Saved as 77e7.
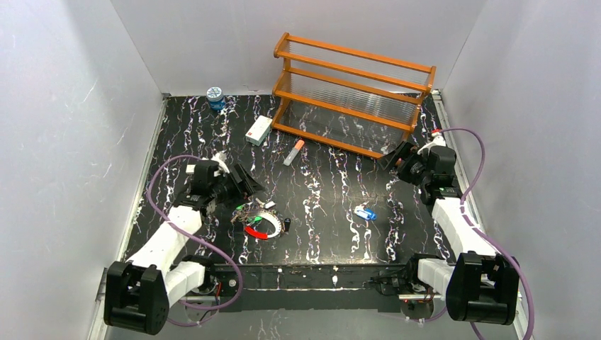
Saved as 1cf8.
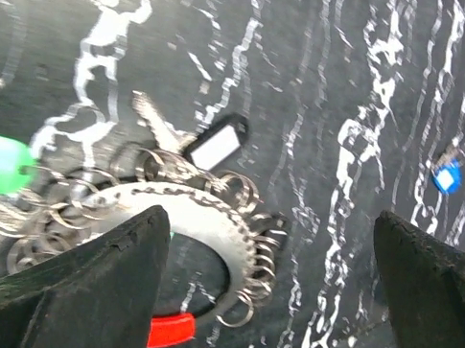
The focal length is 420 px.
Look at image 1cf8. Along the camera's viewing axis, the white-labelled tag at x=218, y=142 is 9.0 in out.
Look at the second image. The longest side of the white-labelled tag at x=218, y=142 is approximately 1.6 in.
